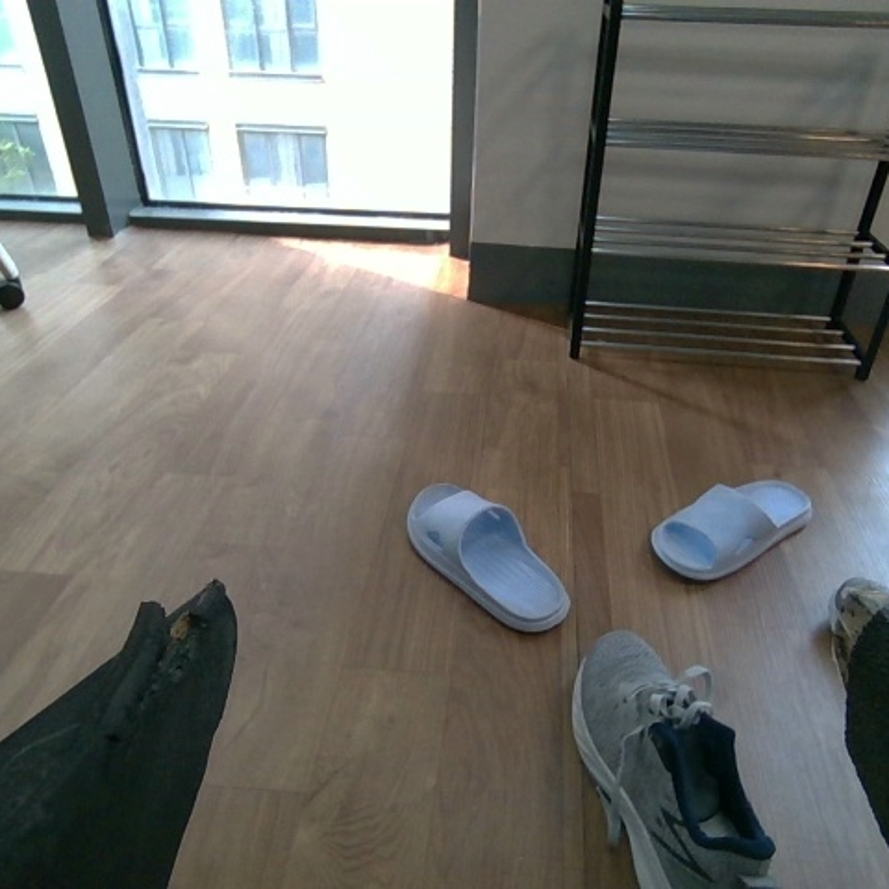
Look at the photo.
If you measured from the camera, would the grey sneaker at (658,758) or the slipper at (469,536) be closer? The grey sneaker.
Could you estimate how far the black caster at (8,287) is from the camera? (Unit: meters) About 1.376 m.
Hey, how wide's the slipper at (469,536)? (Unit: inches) About 3.7 in.
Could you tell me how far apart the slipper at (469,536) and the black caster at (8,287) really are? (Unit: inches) About 44.0 in.
